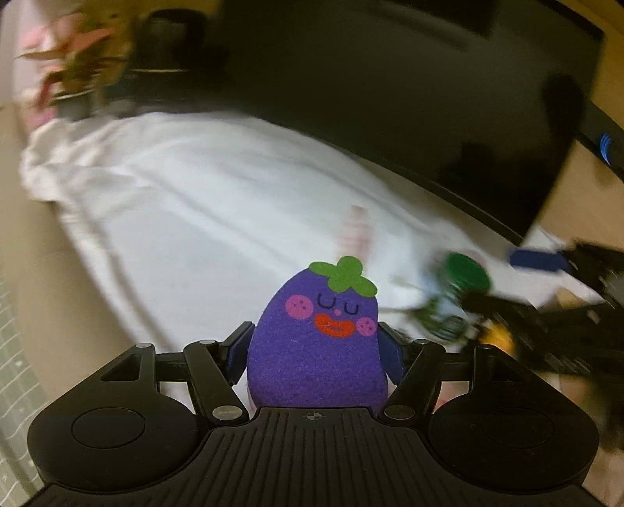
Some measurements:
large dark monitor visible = Yes
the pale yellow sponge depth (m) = Not found
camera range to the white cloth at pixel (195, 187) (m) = 0.400
